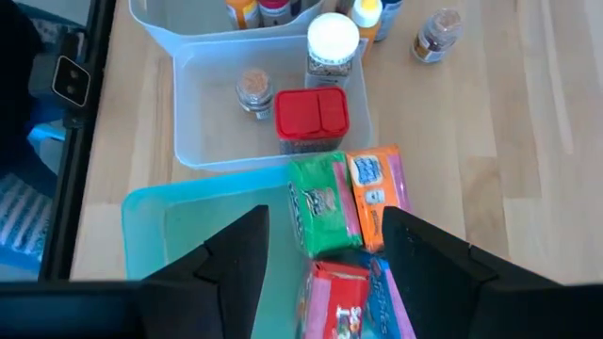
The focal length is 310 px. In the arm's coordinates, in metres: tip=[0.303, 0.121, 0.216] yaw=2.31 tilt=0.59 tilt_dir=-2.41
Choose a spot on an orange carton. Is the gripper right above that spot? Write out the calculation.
Orange carton: pixel (376, 192)
Spot straight below the gripper: (314, 229)
Offset right in the image ≈ 0.043 m
Offset up in the image ≈ 0.025 m
Image right, in the arm's axes = (cos(yaw), sin(yaw)) = (cos(2.31), sin(2.31)) = (-0.674, 0.739)
Image up, in the arm's axes = (-sin(yaw), cos(yaw)) = (-0.739, -0.674)
Move = offset right × image right + offset up × image up = 0.043 × (-0.674, 0.739) + 0.025 × (-0.739, -0.674) = (-0.047, 0.015) m
New position = tip + move = (0.303, 0.121) + (-0.047, 0.015) = (0.256, 0.136) m
Length of the move = √((-0.047)² + 0.015²) = 0.049 m
Lined up (within 0.02 m)? 0.049 ≥ 0.02, so no
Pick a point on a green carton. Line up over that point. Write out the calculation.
Green carton: pixel (320, 201)
Spot straight below the gripper: (314, 229)
Offset right in the image ≈ 0.005 m
Offset up in the image ≈ 0.019 m
Image right, in the arm's axes = (cos(yaw), sin(yaw)) = (cos(2.31), sin(2.31)) = (-0.674, 0.739)
Image up, in the arm's axes = (-sin(yaw), cos(yaw)) = (-0.739, -0.674)
Move = offset right × image right + offset up × image up = 0.005 × (-0.674, 0.739) + 0.019 × (-0.739, -0.674) = (-0.017, -0.009) m
New position = tip + move = (0.303, 0.121) + (-0.017, -0.009) = (0.286, 0.112) m
Length of the move = √((-0.017)² + (-0.009)²) = 0.019 m
Lined up already (within 0.02 m)? 0.019 < 0.02, so yes
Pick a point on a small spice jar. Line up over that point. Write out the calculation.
Small spice jar: pixel (255, 90)
Spot straight below the gripper: (314, 229)
Offset right in the image ≈ -0.054 m
Offset up in the image ≈ 0.136 m
Image right, in the arm's axes = (cos(yaw), sin(yaw)) = (cos(2.31), sin(2.31)) = (-0.674, 0.739)
Image up, in the arm's axes = (-sin(yaw), cos(yaw)) = (-0.739, -0.674)
Move = offset right × image right + offset up × image up = -0.054 × (-0.674, 0.739) + 0.136 × (-0.739, -0.674) = (-0.064, -0.132) m
New position = tip + move = (0.303, 0.121) + (-0.064, -0.132) = (0.239, -0.011) m
Length of the move = √((-0.064)² + (-0.132)²) = 0.147 m
Lined up already (within 0.02 m)? 0.147 ≥ 0.02, so no
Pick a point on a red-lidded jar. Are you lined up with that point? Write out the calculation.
Red-lidded jar: pixel (311, 117)
Spot straight below the gripper: (314, 229)
Offset right in the image ≈ 0.000 m
Offset up in the image ≈ 0.098 m
Image right, in the arm's axes = (cos(yaw), sin(yaw)) = (cos(2.31), sin(2.31)) = (-0.674, 0.739)
Image up, in the arm's axes = (-sin(yaw), cos(yaw)) = (-0.739, -0.674)
Move = offset right × image right + offset up × image up = 0.000 × (-0.674, 0.739) + 0.098 × (-0.739, -0.674) = (-0.072, -0.066) m
New position = tip + move = (0.303, 0.121) + (-0.072, -0.066) = (0.231, 0.055) m
Length of the move = √((-0.072)² + (-0.066)²) = 0.098 m
Lined up (within 0.02 m)? 0.098 ≥ 0.02, so no
